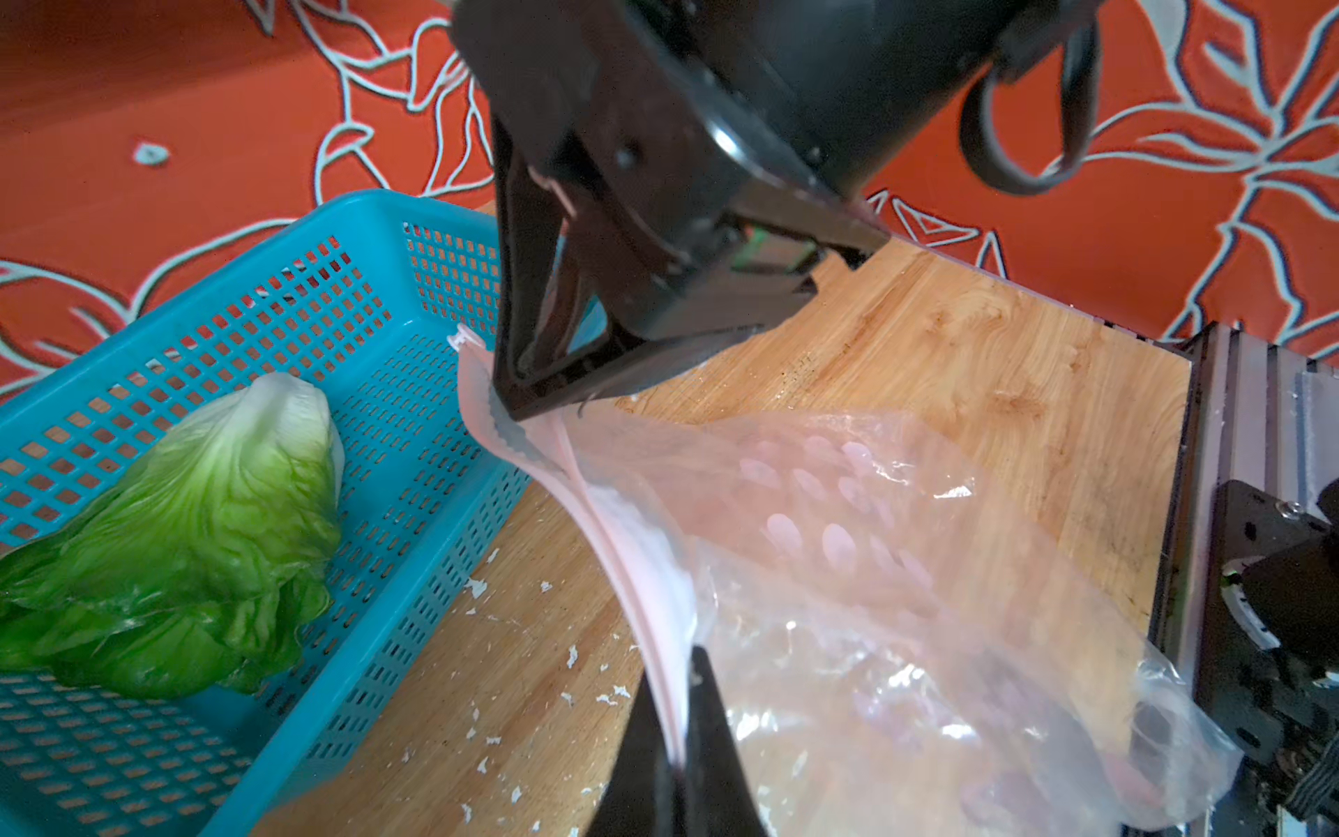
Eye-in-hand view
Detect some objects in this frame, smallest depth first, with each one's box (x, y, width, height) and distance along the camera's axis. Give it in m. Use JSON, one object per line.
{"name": "green lettuce", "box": [0, 373, 344, 326], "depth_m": 0.216}
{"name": "blue plastic basket", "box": [0, 191, 527, 646], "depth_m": 0.395}

